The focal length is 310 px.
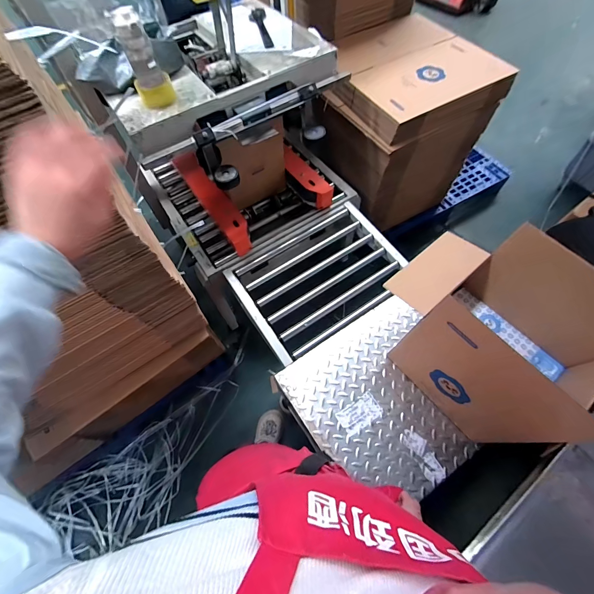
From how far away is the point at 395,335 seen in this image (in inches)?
41.36

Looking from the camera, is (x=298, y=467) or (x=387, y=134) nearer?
(x=298, y=467)

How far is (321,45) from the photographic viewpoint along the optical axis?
3.191ft

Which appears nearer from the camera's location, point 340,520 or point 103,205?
point 340,520

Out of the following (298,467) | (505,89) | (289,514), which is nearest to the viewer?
(289,514)

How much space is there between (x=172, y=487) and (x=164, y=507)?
0.248ft

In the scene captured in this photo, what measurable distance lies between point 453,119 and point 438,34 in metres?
0.487

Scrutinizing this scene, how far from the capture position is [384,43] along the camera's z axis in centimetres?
140.8

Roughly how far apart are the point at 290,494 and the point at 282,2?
57.76 inches

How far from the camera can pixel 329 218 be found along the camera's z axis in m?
1.308

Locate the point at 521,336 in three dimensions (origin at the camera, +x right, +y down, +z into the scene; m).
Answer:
(0.619, 0.109, 0.874)

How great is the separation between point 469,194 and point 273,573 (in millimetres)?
2242

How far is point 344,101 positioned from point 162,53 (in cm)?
69.0

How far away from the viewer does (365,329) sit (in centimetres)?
108.4

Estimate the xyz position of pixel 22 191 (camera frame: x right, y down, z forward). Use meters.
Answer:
(-0.265, -0.101, 0.295)

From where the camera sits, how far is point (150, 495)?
1.322 m

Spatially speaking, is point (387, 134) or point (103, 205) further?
point (387, 134)

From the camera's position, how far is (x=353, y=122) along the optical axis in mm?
1253

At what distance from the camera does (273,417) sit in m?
1.397

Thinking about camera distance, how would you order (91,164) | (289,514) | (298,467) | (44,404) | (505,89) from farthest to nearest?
(505,89) > (44,404) > (298,467) > (91,164) > (289,514)

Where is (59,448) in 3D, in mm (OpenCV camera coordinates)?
(-851, 543, 1110)

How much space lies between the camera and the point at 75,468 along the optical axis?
137.6 centimetres

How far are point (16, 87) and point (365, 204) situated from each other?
53.87 inches
